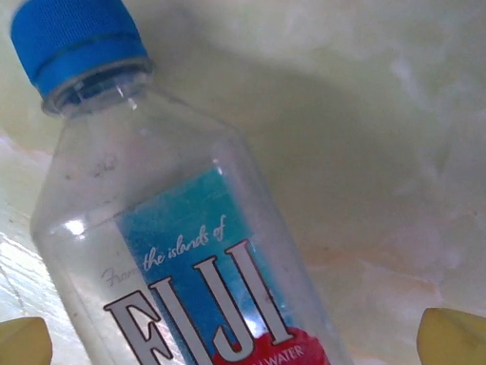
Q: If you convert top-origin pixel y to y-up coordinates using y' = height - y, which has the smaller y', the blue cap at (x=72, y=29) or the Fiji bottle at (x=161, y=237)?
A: the Fiji bottle
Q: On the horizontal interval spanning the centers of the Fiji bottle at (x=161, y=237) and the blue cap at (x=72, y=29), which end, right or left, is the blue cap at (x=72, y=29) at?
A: left
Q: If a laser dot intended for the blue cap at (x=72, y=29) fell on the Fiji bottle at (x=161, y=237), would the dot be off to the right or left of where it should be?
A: right
